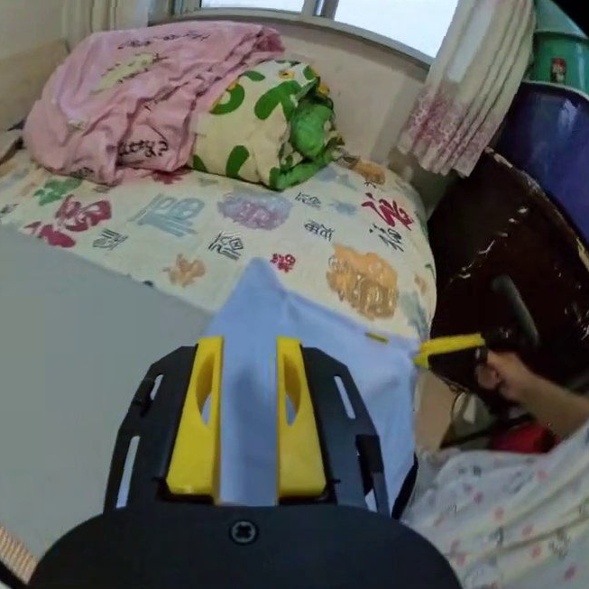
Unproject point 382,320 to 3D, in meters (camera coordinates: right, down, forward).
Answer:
(0.208, 0.056, 0.581)

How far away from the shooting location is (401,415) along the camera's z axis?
17.10 inches

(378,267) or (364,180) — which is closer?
(378,267)

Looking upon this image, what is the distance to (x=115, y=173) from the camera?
1.984 ft

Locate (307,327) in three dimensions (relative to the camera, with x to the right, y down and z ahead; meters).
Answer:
(0.025, 0.064, 0.493)

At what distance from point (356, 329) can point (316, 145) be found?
72.6 centimetres

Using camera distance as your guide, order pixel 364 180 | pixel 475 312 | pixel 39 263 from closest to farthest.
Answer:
pixel 39 263
pixel 475 312
pixel 364 180

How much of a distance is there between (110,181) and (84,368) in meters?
0.601

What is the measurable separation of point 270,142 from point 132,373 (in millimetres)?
723

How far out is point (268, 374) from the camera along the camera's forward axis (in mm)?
406

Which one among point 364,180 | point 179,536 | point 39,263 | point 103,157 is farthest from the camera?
point 364,180

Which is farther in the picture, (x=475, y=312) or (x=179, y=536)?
(x=475, y=312)

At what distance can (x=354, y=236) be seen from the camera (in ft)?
2.462

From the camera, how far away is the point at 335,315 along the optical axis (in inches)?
21.13

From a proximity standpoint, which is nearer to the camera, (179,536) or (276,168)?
(179,536)

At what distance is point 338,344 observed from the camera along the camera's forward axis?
494mm

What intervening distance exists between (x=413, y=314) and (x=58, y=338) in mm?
794

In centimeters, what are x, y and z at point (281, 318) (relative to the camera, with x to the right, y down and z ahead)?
(-2.3, 4.6, 48.5)

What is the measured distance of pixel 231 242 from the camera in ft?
1.920

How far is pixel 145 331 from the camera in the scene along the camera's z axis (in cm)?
38.0

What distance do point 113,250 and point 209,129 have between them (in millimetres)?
487

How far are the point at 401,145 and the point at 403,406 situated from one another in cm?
114.3

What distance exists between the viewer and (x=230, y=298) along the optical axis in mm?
472
